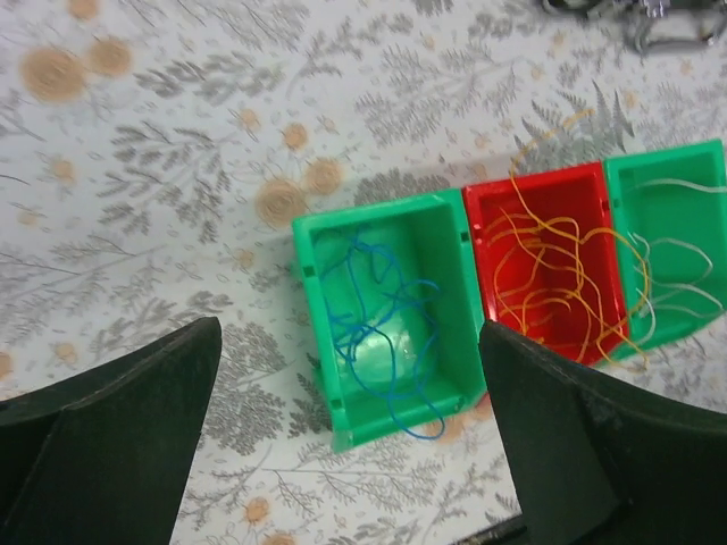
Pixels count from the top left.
From the lens, the surface at (397, 34) is about 373 millimetres away.
Measured point to point, the surface at (553, 196) and the surface at (156, 416) are 357 millimetres apart.
From where the picture was taken, the surface at (32, 17) is about 308 millimetres away.
From where the picture was taken, the surface at (156, 416) is about 102 millimetres away.
The Euclidean distance from the surface at (469, 401) to the surface at (32, 17) measures 422 millimetres.
Along the camera's viewing axis, the surface at (573, 432) is 87 millimetres out.
